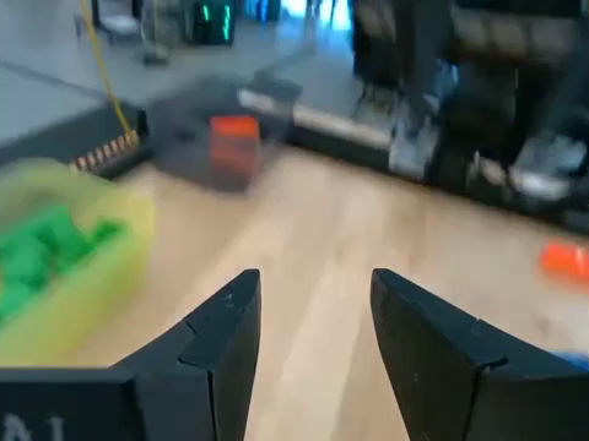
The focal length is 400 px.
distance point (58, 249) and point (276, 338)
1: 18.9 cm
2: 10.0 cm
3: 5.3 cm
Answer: 1
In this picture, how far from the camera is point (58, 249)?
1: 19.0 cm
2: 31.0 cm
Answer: 2
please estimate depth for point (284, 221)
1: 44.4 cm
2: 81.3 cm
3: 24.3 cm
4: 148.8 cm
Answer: 1
